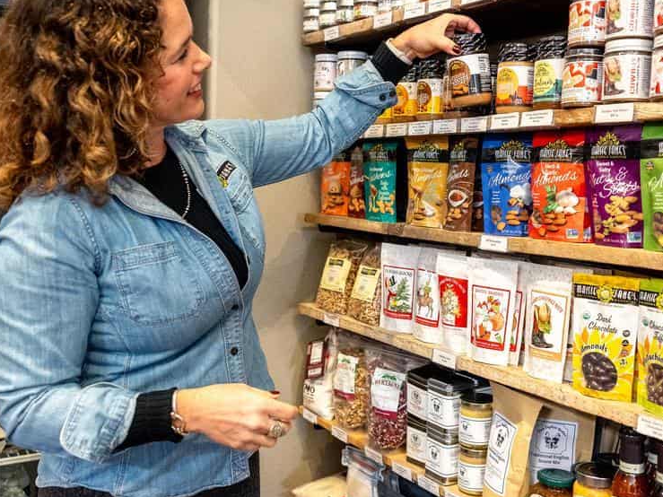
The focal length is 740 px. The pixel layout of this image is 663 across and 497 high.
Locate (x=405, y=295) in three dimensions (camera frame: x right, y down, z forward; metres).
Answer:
(0.25, 0.16, 2.46)

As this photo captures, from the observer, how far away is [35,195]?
1.45 metres

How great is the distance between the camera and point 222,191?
1.71 m

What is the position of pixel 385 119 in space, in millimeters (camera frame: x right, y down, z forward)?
(186, -442, 2548)

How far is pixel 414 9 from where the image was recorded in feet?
7.61

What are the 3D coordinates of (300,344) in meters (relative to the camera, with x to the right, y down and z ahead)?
(-0.12, 0.39, 3.07)

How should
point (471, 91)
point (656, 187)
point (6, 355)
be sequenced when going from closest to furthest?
point (6, 355) → point (656, 187) → point (471, 91)

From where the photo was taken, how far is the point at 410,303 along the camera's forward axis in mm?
2457

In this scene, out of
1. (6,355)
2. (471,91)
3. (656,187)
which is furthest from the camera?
(471,91)

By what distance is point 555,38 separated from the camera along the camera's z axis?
1.89 meters

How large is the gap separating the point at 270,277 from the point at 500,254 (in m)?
1.02

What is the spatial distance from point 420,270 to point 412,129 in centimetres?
46

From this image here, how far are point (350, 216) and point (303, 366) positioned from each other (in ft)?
2.28

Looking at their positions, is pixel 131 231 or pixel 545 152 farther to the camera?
pixel 545 152

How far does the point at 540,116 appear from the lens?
6.26 feet

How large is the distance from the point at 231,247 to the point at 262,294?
1.33 meters

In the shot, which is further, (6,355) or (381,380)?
(381,380)

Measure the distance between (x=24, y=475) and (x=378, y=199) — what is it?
166 centimetres

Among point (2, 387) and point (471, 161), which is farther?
point (471, 161)

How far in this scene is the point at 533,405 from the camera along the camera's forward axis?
2.02 meters

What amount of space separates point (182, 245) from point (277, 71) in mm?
1510

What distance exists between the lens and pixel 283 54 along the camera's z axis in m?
2.92

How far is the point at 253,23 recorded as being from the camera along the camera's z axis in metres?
2.84
